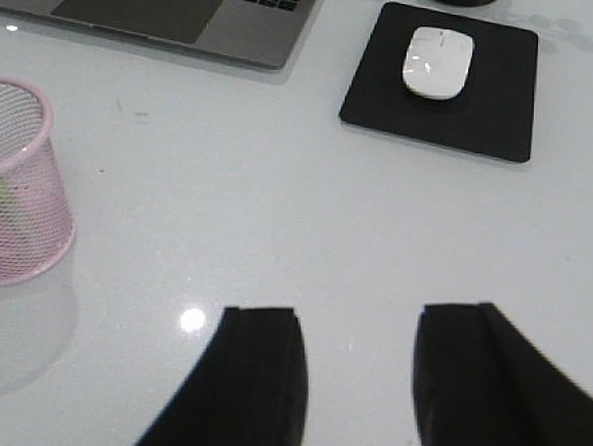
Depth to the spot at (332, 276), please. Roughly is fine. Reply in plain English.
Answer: Looking through the camera, the spot at (332, 276) is about 18 inches away.
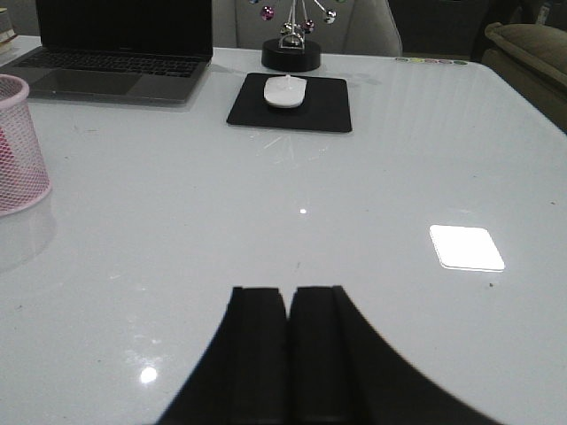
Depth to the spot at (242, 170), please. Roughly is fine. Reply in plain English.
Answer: Looking through the camera, the spot at (242, 170) is about 19 inches away.
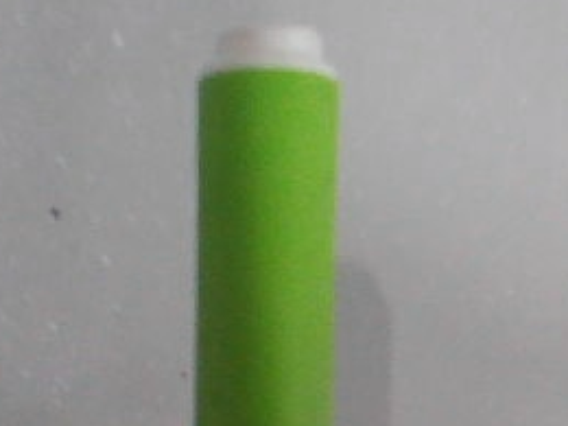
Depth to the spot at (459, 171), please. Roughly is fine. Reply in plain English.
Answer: Looking through the camera, the spot at (459, 171) is about 6 inches away.
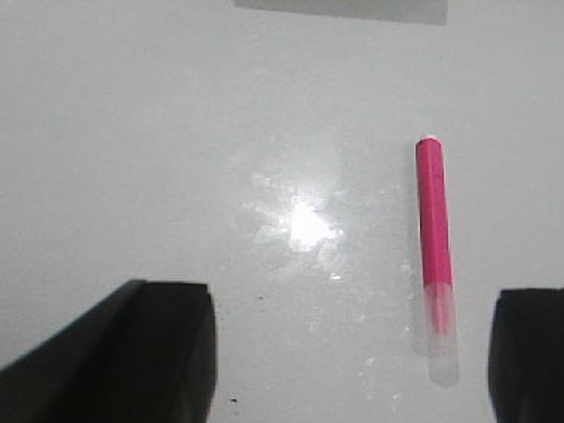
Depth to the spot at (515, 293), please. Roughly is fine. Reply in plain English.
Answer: Looking through the camera, the spot at (515, 293) is about 4 inches away.
